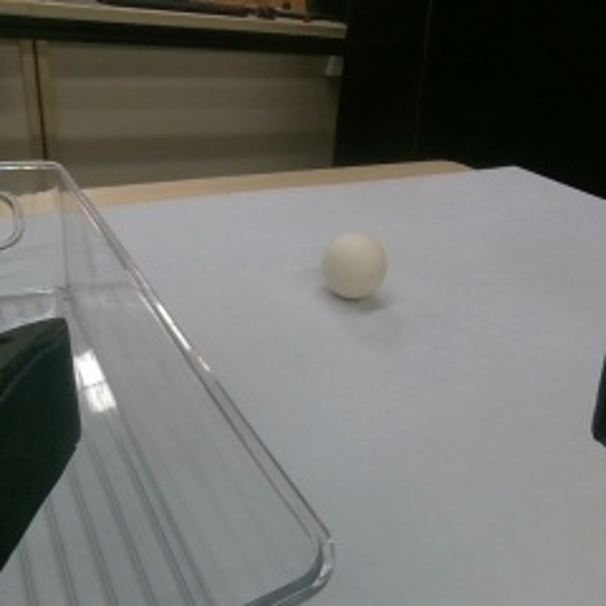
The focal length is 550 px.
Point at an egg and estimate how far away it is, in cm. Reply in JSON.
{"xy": [354, 266], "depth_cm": 32.0}
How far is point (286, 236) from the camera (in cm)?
41.4
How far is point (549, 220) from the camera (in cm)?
51.1
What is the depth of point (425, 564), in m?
0.188
